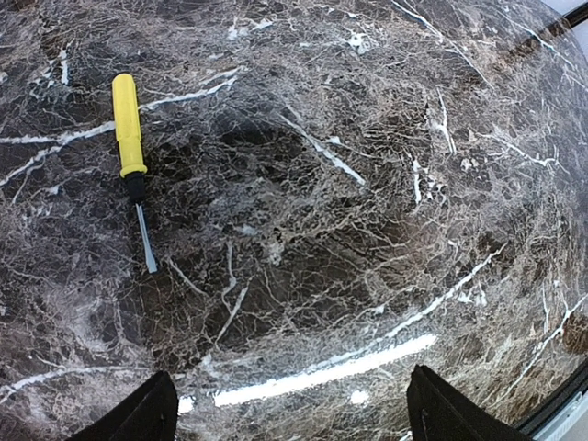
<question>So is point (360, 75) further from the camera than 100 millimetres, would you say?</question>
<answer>yes</answer>
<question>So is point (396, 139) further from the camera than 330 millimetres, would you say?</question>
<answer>no</answer>
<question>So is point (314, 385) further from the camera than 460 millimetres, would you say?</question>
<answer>no</answer>
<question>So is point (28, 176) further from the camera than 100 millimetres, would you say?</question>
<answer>yes</answer>
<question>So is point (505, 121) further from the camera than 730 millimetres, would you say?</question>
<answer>no</answer>
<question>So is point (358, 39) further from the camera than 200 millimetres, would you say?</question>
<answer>yes</answer>
